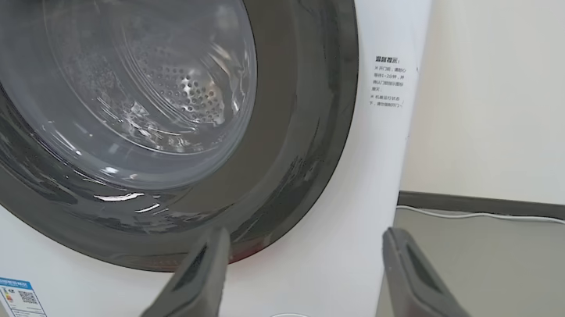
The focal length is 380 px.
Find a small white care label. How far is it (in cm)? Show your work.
Location: (388, 90)
Edges: (386, 108), (391, 55)
Apparent size = √((391 − 386)² + (108 − 55)²) = 53 px
Real size ≈ 4.9 cm
Depth = focal length × real size ÷ apparent size = 380 × 4.9 ÷ 53 = 35.1 cm
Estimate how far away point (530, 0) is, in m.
0.707
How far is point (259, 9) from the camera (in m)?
0.303
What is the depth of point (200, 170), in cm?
42.4
